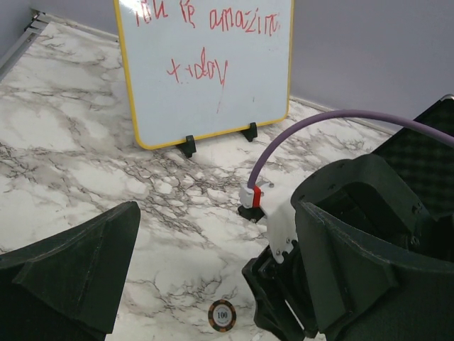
Does the TCP fall short of the whiteboard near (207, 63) after 300 mm along its heading?
yes
For the whiteboard, what's the left/right correction for the gripper? (in millimetres) Reply in plain English.
The left/right displacement of the whiteboard relative to the tool tip is 30 mm left.
